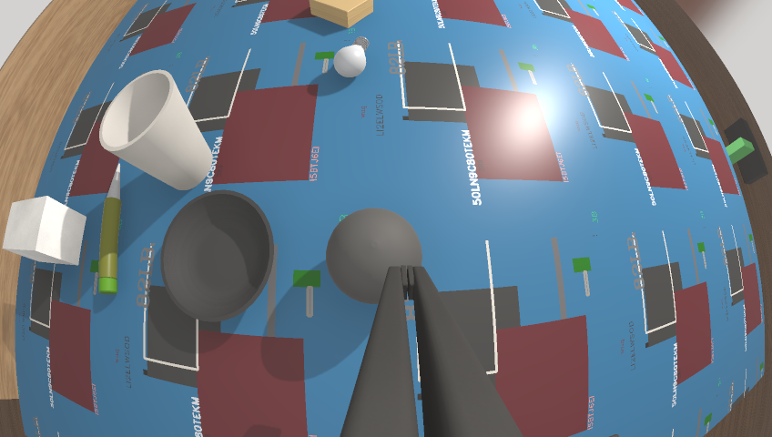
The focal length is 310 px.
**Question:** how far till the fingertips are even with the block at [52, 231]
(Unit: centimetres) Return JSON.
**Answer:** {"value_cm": 2.8}

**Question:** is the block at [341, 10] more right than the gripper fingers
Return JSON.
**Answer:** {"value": false}

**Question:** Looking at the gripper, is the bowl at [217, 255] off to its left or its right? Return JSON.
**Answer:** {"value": "left"}

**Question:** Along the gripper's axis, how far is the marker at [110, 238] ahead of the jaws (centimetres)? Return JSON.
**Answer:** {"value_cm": 5.2}

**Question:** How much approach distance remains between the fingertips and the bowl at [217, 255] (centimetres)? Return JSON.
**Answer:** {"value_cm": 6.0}

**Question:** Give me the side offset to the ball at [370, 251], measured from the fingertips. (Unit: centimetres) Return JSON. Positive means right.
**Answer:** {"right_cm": -1.6}

